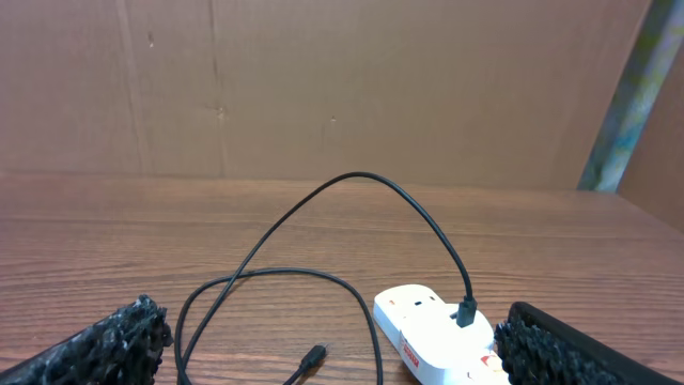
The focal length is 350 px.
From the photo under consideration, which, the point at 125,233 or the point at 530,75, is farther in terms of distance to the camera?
the point at 530,75

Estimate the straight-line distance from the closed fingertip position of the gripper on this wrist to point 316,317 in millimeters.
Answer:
259

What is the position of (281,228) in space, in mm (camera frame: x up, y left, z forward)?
(-51, 79, 483)

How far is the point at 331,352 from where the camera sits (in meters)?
0.30

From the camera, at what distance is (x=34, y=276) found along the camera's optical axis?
0.37 metres

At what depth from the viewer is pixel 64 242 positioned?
0.43m

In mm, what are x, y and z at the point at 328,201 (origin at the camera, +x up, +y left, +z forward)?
(-16, 16, 560)

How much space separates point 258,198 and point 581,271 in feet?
1.51

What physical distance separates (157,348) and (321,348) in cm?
22.4

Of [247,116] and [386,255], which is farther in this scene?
[247,116]

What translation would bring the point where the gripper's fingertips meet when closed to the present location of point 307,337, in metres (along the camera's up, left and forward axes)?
(-0.098, 0.029, 0.221)

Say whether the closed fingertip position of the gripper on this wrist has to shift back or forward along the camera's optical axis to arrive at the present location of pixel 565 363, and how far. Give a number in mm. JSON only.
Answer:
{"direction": "back", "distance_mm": 24}

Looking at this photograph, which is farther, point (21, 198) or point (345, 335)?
point (21, 198)

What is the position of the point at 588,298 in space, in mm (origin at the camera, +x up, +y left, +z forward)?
(-119, -276, 380)

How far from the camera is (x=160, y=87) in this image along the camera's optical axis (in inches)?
22.39

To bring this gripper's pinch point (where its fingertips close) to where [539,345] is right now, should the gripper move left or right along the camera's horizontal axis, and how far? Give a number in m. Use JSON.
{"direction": "right", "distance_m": 0.046}

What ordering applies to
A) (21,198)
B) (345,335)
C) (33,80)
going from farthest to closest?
(33,80)
(21,198)
(345,335)

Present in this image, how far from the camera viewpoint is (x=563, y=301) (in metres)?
0.37

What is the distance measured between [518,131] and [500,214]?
16.3 cm

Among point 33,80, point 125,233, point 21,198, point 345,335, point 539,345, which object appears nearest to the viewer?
point 539,345

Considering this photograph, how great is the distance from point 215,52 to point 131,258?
33.5 centimetres

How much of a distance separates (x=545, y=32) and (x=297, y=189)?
471 millimetres

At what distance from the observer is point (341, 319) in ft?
1.10

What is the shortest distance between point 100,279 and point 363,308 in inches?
11.17

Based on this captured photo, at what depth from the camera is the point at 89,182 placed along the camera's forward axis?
1.928 ft

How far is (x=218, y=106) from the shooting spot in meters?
0.58

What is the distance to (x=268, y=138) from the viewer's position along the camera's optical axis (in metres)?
0.60
